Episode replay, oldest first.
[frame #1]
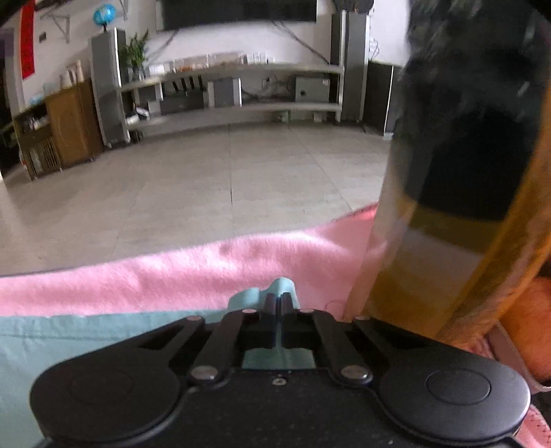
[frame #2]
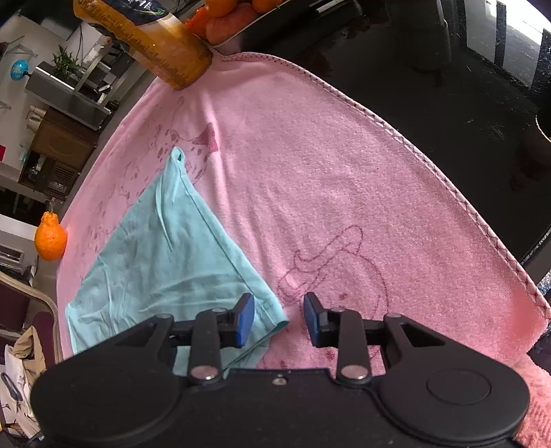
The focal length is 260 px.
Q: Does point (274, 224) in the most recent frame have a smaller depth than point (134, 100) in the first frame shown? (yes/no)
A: yes
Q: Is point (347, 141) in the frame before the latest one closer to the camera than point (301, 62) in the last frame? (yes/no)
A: no
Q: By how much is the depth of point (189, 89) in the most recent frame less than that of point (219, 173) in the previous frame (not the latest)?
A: 3 ft
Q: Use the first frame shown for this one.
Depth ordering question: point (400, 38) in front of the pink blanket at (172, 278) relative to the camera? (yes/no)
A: no
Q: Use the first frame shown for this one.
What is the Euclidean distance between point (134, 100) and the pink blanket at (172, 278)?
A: approximately 6 ft
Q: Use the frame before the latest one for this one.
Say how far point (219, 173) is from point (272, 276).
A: approximately 4 ft
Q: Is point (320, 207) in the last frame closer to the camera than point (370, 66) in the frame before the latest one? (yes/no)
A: yes
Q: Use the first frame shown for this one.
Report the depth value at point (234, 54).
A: approximately 5 ft
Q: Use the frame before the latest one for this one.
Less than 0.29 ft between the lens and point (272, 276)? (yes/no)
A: no
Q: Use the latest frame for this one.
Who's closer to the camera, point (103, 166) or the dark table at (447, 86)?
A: the dark table at (447, 86)
